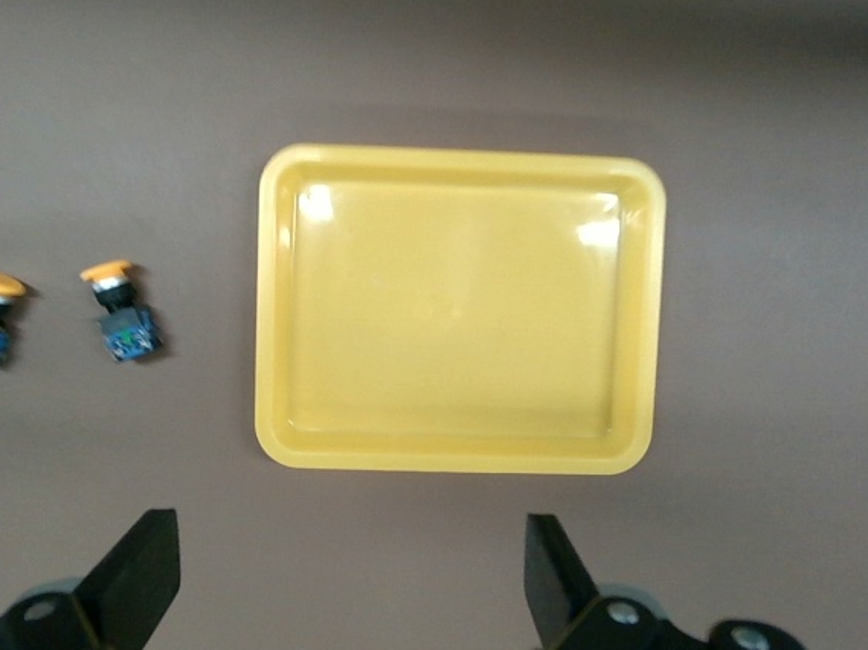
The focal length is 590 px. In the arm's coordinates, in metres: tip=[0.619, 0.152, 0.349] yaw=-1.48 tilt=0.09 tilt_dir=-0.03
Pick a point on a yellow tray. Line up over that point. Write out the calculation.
Yellow tray: pixel (459, 299)
Spot straight below the gripper: (376, 368)
Error right in the image ≈ 0.073 m
Error up in the image ≈ 0.060 m
Image right, in the arm's axes = (cos(yaw), sin(yaw)) = (cos(-1.48), sin(-1.48)) = (0.091, -0.996)
Image up, in the arm's axes = (-sin(yaw), cos(yaw)) = (0.996, 0.091)
Move = error right × image right + error up × image up = 0.073 × (0.091, -0.996) + 0.060 × (0.996, 0.091) = (0.066, -0.067) m
Target = tip + move = (0.619, 0.152) + (0.066, -0.067) = (0.685, 0.085) m
Length of the move = √(0.066² + (-0.067)²) = 0.094 m
Lined up to begin with (within 0.02 m)? 0.094 ≥ 0.02, so no
